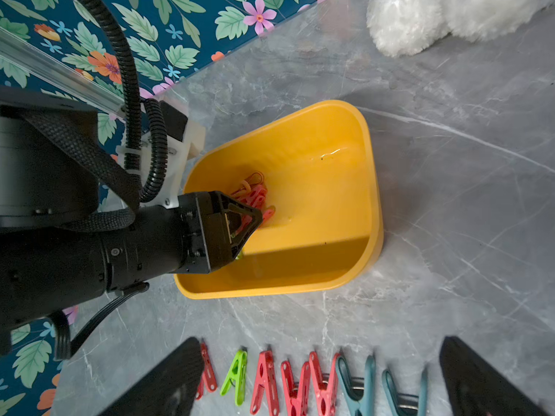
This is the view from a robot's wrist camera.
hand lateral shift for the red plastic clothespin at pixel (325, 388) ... right by 0.9 cm
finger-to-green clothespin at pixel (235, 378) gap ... 23.6 cm
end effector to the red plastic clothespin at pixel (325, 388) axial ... 7.3 cm
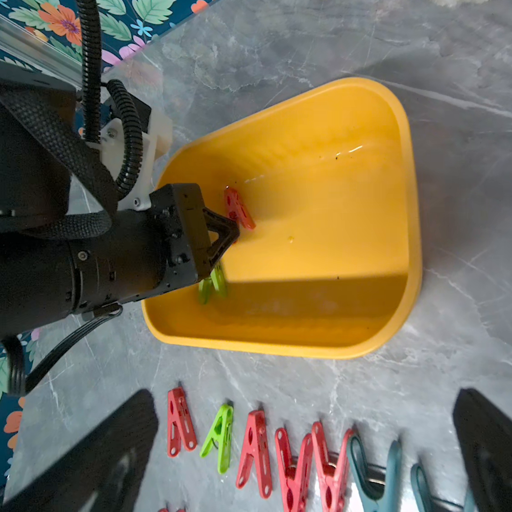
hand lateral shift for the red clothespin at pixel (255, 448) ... left by 3.5 cm
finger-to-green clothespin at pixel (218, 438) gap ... 22.5 cm
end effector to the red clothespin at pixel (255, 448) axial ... 8.6 cm
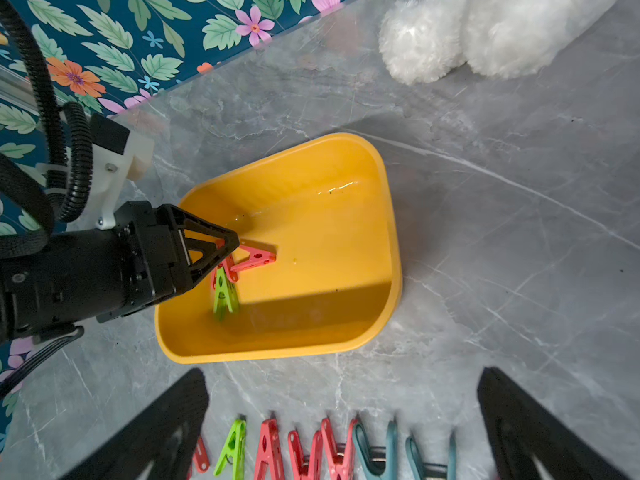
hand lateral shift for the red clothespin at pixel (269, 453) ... left by 5.9 cm
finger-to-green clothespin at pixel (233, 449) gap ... 24.5 cm
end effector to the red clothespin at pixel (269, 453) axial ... 7.3 cm
